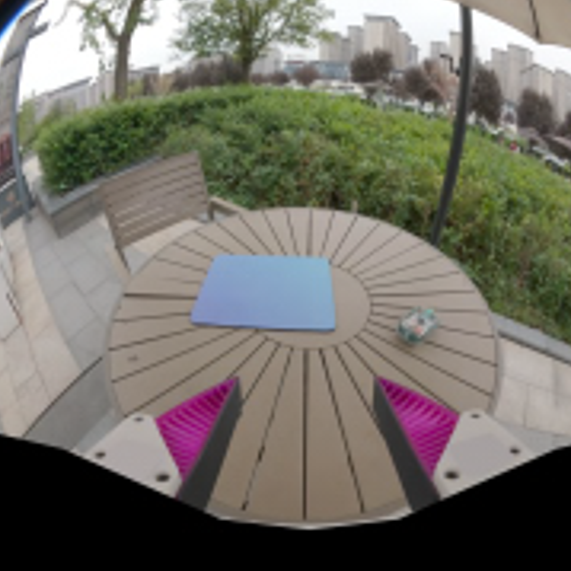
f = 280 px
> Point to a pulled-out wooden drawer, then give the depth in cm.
Not in this picture
> Give me the range from the camera to the round slatted table @ (304,413). Measure in cm.
About 36.7 cm
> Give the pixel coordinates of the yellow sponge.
No yellow sponge in view
> I wonder if the surface at (244,237) is further away from the camera than the surface at (141,119).
No
